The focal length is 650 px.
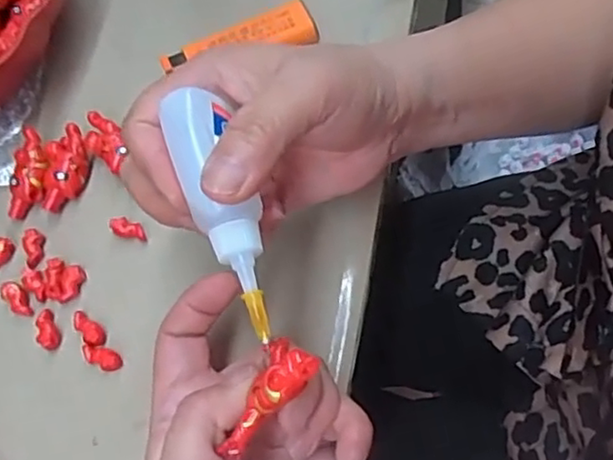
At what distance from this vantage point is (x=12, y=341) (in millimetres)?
313

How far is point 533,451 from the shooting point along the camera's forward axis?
1.145ft

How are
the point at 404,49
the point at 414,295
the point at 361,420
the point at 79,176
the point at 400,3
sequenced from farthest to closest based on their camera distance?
1. the point at 414,295
2. the point at 400,3
3. the point at 79,176
4. the point at 404,49
5. the point at 361,420

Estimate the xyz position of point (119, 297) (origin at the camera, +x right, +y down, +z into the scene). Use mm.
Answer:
(-87, 32, 316)

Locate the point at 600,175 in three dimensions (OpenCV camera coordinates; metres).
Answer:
(0.123, -0.023, 0.261)

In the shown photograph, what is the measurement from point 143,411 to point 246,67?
15.5cm

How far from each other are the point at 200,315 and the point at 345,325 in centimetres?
7.5

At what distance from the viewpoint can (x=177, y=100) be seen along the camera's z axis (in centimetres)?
24.1

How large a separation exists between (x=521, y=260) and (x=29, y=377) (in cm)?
29.2

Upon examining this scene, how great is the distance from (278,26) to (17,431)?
232 mm

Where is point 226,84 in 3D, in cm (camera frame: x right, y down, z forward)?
(-2.9, -5.4, 25.2)

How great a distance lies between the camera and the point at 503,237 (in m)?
0.423

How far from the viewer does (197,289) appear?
0.261 meters

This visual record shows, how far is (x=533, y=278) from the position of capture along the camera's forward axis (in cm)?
37.6

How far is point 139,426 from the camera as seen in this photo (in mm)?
290

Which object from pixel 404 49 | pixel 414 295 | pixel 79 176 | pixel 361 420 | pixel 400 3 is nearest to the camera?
pixel 361 420

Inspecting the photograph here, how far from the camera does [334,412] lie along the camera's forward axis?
25.3 centimetres

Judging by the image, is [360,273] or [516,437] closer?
[360,273]

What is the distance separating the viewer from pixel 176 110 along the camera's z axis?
24.0cm

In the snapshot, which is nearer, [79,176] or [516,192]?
[79,176]

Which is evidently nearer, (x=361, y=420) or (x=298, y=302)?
(x=361, y=420)

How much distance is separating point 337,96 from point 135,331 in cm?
14.8

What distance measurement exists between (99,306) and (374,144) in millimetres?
150
